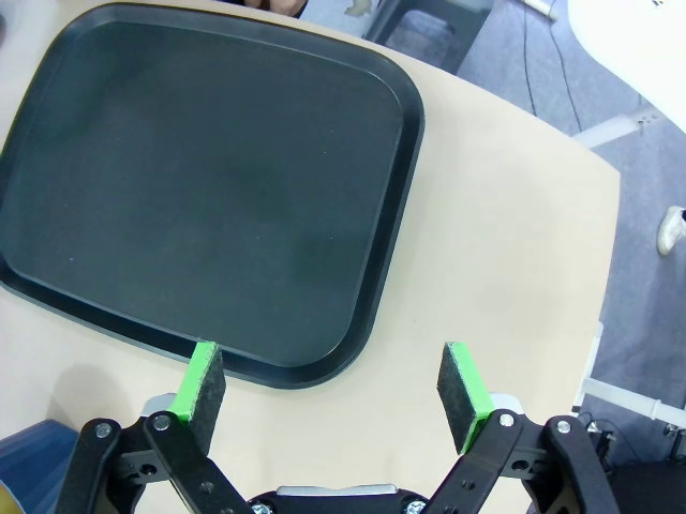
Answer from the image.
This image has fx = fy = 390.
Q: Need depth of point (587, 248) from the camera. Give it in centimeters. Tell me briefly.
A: 32.3 cm, roughly.
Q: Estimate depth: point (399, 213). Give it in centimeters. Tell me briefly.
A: Close to 27.7 cm.
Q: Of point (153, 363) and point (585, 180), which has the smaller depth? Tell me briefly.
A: Closer: point (153, 363)
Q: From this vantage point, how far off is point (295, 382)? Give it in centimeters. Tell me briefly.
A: About 26.4 cm.
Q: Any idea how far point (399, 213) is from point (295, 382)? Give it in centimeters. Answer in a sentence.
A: It's about 14.2 cm.
